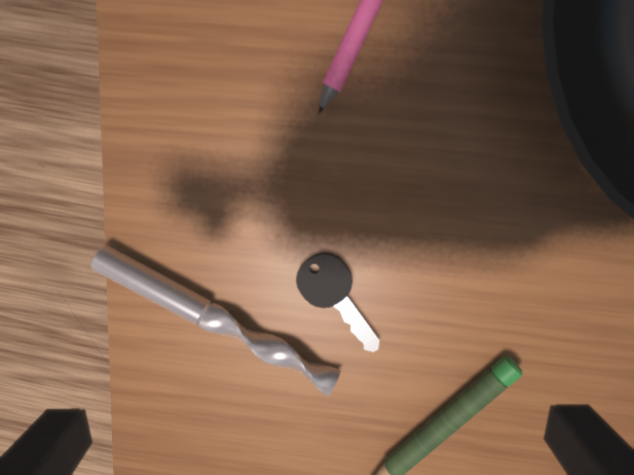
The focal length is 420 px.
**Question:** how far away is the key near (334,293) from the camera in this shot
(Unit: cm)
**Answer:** ~16.9 centimeters

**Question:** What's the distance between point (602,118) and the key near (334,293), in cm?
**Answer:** ~10.9 centimeters

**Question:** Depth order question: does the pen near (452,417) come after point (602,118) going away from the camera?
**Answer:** Yes

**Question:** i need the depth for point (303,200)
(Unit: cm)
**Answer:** ~16.5 centimeters

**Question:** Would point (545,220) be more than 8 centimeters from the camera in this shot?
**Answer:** Yes

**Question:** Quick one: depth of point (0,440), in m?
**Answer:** ~0.207 meters

